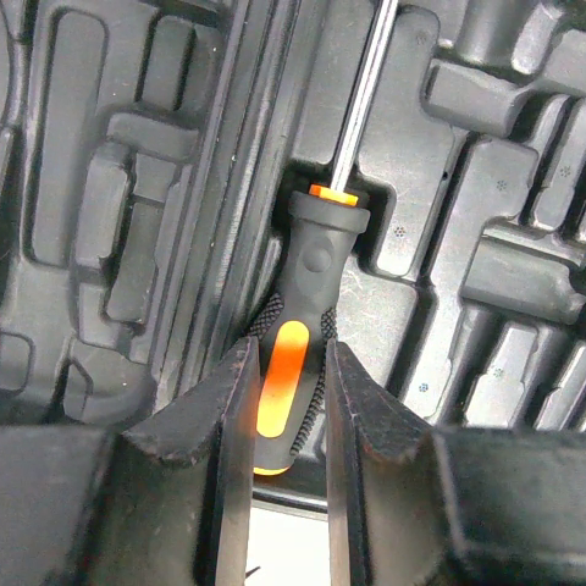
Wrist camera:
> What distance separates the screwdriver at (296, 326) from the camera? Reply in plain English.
I'd estimate 14.3 cm.
